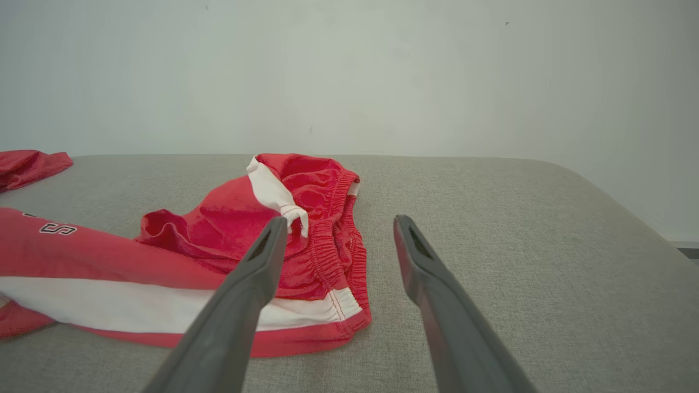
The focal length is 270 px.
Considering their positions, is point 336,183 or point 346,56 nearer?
point 336,183

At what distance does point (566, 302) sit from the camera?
20.6 cm

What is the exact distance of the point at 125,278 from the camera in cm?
20.2

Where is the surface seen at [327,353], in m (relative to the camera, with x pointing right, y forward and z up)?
(-0.016, 0.183, -0.093)

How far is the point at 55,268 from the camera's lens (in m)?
0.21

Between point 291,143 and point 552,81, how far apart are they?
565 millimetres

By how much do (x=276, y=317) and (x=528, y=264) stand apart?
221 mm

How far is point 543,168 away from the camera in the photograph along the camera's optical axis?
0.44m

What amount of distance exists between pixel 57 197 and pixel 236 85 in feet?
1.28

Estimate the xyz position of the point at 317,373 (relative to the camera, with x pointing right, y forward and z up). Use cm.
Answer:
(-2.2, 17.4, -10.2)

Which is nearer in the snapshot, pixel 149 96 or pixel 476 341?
pixel 476 341

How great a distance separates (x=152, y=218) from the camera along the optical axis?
0.20 m

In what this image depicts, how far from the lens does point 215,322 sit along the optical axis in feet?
0.23

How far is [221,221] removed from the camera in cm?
22.0

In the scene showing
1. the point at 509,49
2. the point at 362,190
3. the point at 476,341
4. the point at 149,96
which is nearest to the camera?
the point at 476,341

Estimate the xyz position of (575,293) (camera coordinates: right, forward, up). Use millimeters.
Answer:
(183, 213, -62)

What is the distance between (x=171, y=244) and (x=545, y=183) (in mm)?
450

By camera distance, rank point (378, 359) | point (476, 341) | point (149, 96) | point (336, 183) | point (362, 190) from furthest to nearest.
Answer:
point (149, 96), point (362, 190), point (336, 183), point (378, 359), point (476, 341)

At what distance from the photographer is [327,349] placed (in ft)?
0.61

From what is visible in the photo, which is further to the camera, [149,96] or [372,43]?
[149,96]

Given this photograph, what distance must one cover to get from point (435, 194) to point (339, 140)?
35.7cm

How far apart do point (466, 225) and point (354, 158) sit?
0.24 meters

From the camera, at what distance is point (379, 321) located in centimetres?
20.0
